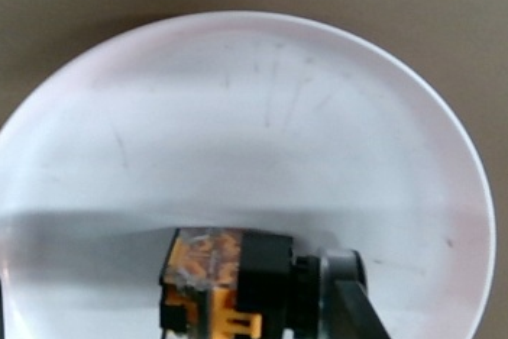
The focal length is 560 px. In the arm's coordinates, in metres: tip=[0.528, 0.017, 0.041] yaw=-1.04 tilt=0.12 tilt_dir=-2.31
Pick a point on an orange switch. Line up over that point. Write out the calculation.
Orange switch: at (226, 291)
Spot straight below the gripper: (173, 254)
Error right in the image: about 0.017 m
Error up in the image: about -0.008 m
Image right, in the arm's axes = (cos(yaw), sin(yaw)) = (cos(-1.04), sin(-1.04)) = (0.506, -0.862)
Image up, in the arm's axes = (-sin(yaw), cos(yaw)) = (0.862, 0.506)
Move = error right * image right + error up * image up = 0.017 * (0.506, -0.862) + (-0.008) * (0.862, 0.506) = (0.002, -0.019) m
Target = tip + move = (0.528, 0.017) + (0.002, -0.019) = (0.530, -0.002) m
Distance to move = sqrt(0.002^2 + (-0.019)^2) = 0.019 m
Lined up to begin with (within 0.02 m)? 0.019 < 0.02, so yes
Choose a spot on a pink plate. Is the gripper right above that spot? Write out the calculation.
Pink plate: at (235, 118)
Spot straight below the gripper: (173, 254)
Error right in the image: about 0.022 m
Error up in the image: about 0.040 m
Image right, in the arm's axes = (cos(yaw), sin(yaw)) = (cos(-1.04), sin(-1.04)) = (0.506, -0.862)
Image up, in the arm's axes = (-sin(yaw), cos(yaw)) = (0.862, 0.506)
Move = error right * image right + error up * image up = 0.022 * (0.506, -0.862) + 0.040 * (0.862, 0.506) = (0.046, 0.001) m
Target = tip + move = (0.528, 0.017) + (0.046, 0.001) = (0.574, 0.018) m
Distance to move = sqrt(0.046^2 + 0.001^2) = 0.046 m
Lined up (within 0.02 m)? 0.046 >= 0.02, so no
